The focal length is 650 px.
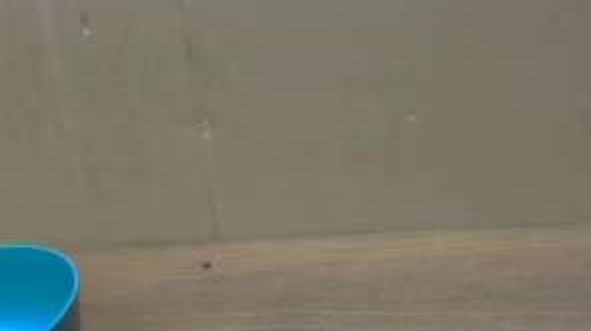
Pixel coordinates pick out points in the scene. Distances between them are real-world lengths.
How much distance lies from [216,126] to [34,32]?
0.635ft

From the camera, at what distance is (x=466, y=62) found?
0.558 meters

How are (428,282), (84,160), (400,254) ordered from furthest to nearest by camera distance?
(84,160) → (400,254) → (428,282)

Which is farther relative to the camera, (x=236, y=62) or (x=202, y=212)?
(x=202, y=212)

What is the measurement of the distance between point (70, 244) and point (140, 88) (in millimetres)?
196

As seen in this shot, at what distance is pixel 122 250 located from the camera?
0.655 metres

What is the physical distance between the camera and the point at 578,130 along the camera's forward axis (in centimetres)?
56.6

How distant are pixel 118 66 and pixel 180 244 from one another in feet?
0.611

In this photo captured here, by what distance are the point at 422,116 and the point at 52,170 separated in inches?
14.49

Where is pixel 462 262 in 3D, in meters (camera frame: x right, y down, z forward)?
(0.139, 0.081, 0.554)

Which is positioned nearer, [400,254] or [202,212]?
[400,254]

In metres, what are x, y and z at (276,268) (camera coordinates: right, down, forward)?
(-0.018, 0.092, 0.582)

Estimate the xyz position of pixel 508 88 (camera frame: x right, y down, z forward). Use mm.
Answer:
(178, -65, 561)

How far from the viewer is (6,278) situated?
1.431ft

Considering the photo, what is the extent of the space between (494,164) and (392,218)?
0.103m

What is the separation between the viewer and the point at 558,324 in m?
0.463

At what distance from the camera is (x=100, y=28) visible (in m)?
0.589

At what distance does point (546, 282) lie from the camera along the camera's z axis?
51.4cm

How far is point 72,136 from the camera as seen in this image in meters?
0.630

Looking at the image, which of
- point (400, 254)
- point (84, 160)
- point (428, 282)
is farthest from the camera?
point (84, 160)

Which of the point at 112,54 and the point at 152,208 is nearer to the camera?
the point at 112,54

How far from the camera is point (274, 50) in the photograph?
575 mm

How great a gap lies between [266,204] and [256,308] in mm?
130
